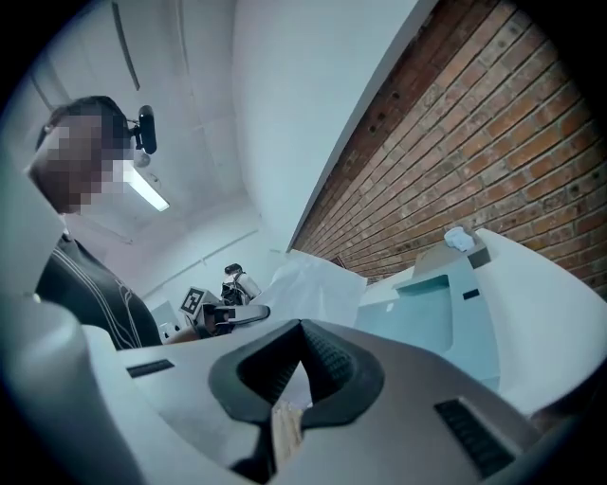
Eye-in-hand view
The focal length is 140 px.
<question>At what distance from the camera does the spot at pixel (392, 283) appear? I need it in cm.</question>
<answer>About 53.4 centimeters from the camera.</answer>
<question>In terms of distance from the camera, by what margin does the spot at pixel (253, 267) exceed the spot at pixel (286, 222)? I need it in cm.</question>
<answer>73.8 centimeters behind.</answer>
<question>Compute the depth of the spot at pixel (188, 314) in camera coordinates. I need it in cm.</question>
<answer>Around 22.3 centimeters.</answer>
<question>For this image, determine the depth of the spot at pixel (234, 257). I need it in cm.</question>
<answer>Approximately 245.6 centimeters.</answer>
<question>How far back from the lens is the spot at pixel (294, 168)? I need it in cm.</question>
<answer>I'd estimate 101.3 centimeters.</answer>
